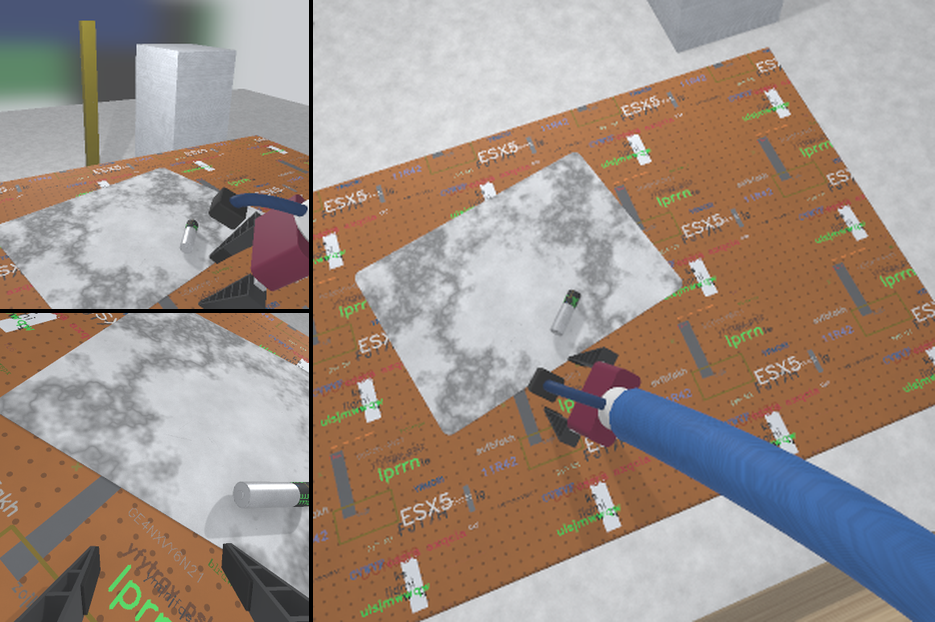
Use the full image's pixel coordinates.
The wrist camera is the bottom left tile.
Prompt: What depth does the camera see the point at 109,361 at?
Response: Around 21.6 centimetres

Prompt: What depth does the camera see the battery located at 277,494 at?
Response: Around 15.9 centimetres

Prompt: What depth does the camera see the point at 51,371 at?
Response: Around 18.9 centimetres

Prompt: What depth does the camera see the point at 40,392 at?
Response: Around 17.5 centimetres

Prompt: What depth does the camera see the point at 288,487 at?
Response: Around 16.5 centimetres

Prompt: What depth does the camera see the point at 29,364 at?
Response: Around 18.7 centimetres

